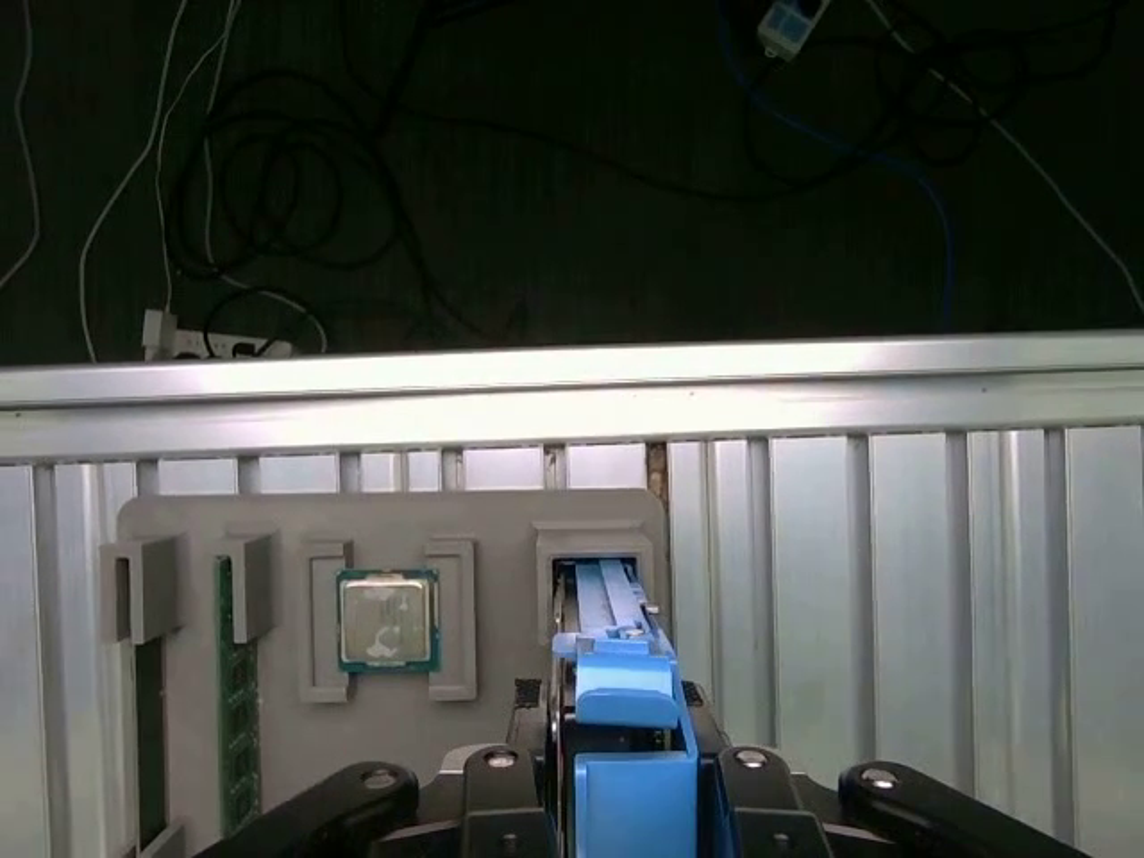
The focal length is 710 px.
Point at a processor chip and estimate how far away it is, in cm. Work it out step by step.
Position in the image: (388, 622)
Edge pixels: (338, 622), (438, 619)
Size in pixels = √((438 - 338)² + (622 - 619)²) = 100 px
True size ≈ 3.6 cm
Distance from the camera = focal length · true size / size in pixels = 710 · 3.6 / 100 = 25.6 cm
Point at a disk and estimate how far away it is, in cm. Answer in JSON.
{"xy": [606, 599], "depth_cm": 19.0}
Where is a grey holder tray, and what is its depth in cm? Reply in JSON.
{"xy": [485, 517], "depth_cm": 26.8}
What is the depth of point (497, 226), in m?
1.097
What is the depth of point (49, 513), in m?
0.274
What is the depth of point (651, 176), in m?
1.098
